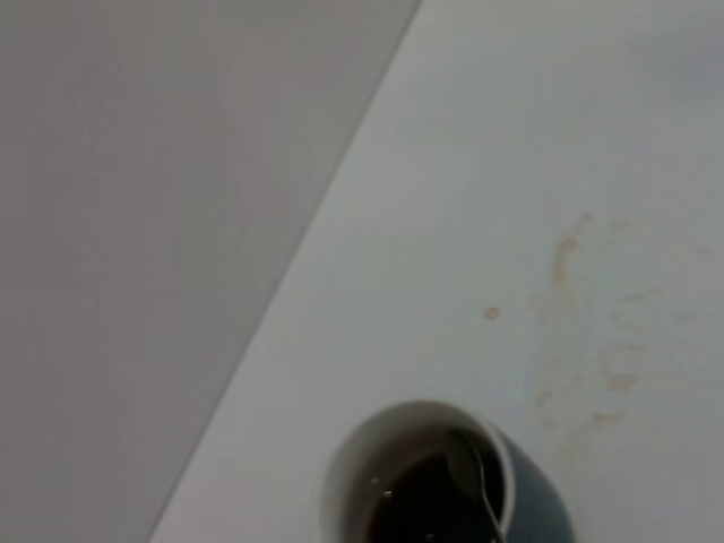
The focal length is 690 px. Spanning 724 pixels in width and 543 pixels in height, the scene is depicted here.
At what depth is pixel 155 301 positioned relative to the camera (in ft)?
1.34

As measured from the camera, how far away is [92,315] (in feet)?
1.22

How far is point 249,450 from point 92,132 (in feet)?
0.67

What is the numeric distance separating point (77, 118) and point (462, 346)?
0.788ft

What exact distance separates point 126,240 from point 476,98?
0.945 feet

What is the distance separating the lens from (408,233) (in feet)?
1.55

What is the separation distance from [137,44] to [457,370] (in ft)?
0.84

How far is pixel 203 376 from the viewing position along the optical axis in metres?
0.44

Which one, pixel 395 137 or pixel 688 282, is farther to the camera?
pixel 395 137

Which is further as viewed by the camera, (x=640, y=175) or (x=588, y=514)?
(x=640, y=175)

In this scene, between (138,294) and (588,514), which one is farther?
(138,294)

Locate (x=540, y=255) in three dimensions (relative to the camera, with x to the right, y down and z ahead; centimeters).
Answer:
(11.0, -1.1, 40.8)

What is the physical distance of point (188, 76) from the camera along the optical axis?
422 millimetres

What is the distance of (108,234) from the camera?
1.237ft

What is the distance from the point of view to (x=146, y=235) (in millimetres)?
400

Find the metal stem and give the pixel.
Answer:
(481, 498)

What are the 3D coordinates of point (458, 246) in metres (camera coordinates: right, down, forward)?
(0.067, -0.018, 0.443)

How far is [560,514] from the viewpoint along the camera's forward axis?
1.000 feet
